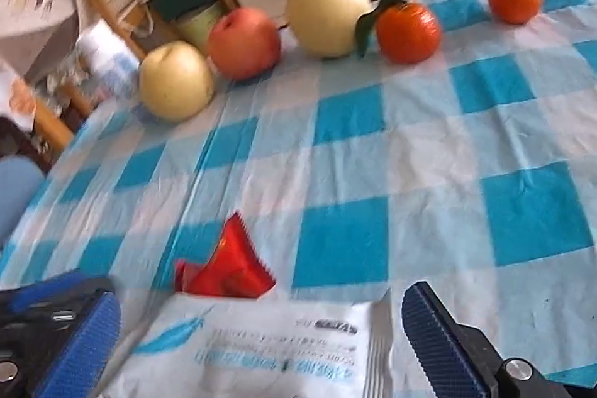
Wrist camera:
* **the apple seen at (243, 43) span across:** 0.07 m
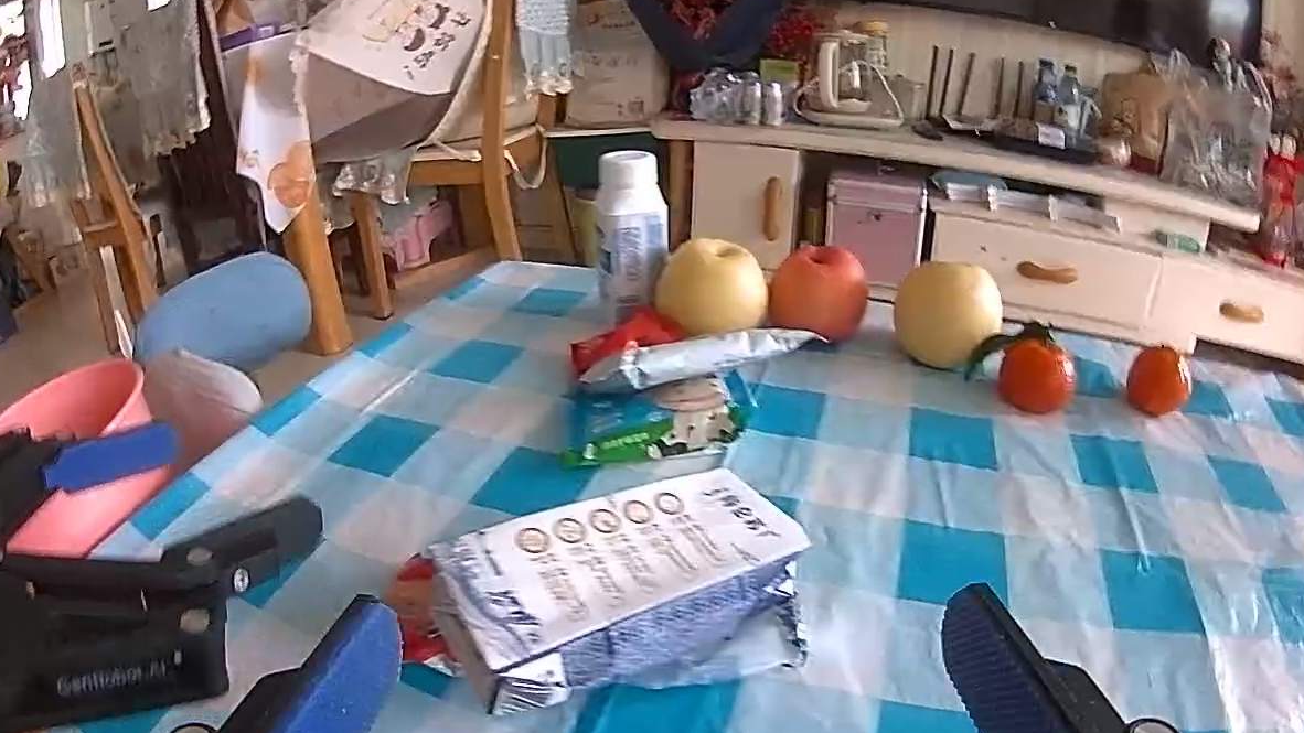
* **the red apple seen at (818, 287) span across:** 0.07 m
